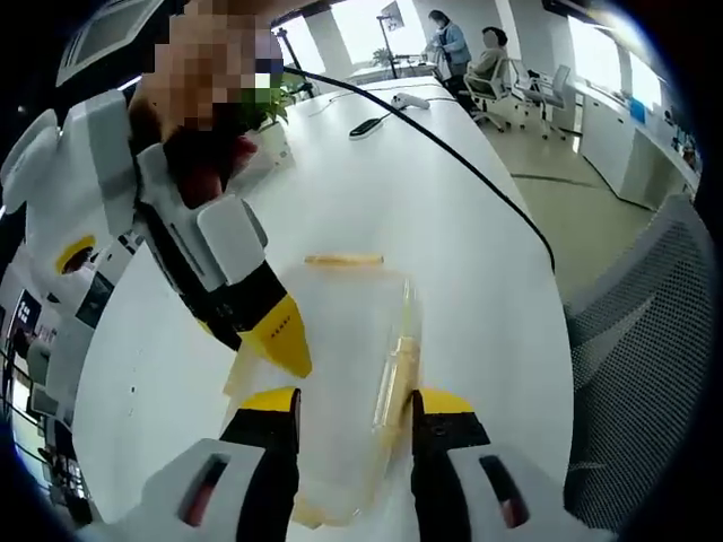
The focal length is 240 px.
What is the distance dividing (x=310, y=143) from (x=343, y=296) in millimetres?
532

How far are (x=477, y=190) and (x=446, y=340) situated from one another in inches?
8.97

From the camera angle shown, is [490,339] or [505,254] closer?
[490,339]

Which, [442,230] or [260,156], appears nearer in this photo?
[442,230]

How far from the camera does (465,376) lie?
0.559 ft

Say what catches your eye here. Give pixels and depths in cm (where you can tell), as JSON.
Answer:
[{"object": "yellow latch", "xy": [399, 367], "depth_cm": 12.2}, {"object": "black cable", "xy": [476, 171]}, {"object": "mesh chair", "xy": [637, 338]}, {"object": "clear container", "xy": [346, 373]}, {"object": "white table", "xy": [452, 227], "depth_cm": 26.7}]

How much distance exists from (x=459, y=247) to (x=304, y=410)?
22.8cm

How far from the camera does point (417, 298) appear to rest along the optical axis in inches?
8.83

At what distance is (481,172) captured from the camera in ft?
1.052

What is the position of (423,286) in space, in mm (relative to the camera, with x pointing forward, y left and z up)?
(232, -64, -7)

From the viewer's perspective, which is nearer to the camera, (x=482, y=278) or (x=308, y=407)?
(x=308, y=407)

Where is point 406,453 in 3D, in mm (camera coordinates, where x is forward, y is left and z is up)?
(147, -36, -134)

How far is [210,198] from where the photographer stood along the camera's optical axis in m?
0.075

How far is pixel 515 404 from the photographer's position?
142 millimetres

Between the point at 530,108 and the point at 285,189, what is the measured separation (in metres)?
4.220

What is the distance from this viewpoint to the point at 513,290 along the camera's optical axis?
20.0 centimetres

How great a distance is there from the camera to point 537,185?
54.22 inches

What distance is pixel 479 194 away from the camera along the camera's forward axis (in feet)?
0.952
